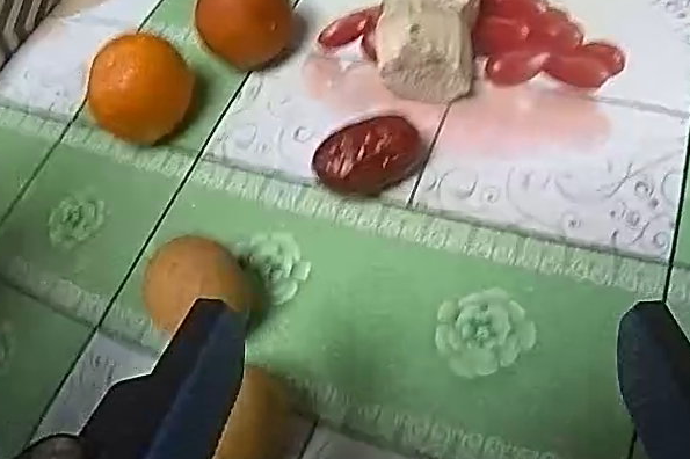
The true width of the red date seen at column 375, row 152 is 1.9 centimetres.
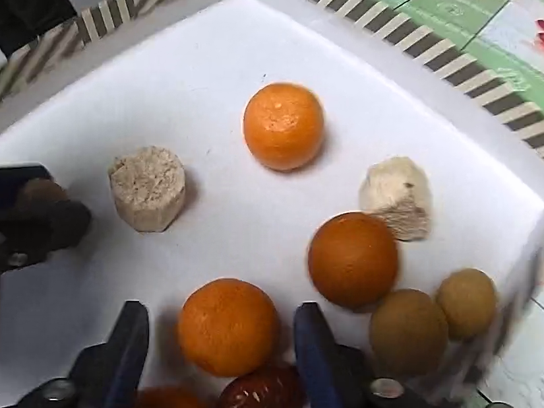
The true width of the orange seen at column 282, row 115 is 3.0 centimetres.
